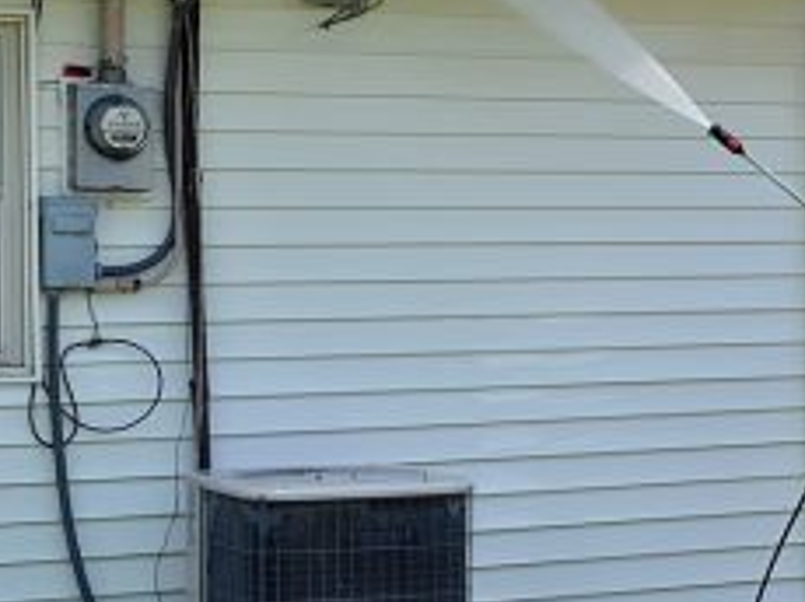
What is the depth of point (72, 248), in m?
7.598
